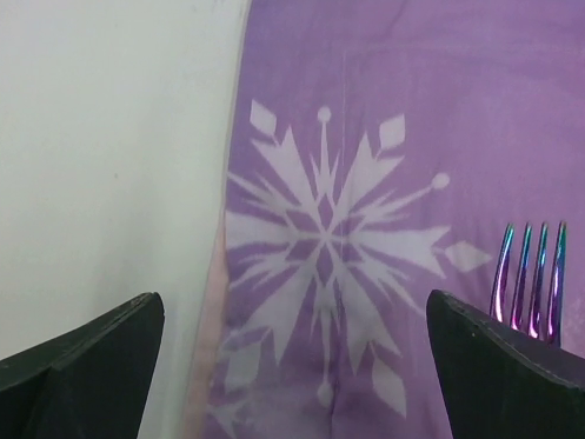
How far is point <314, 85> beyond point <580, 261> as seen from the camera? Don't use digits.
Three centimetres.
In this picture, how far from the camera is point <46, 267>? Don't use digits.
Eighteen centimetres.
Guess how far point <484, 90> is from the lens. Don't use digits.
Twenty-one centimetres.
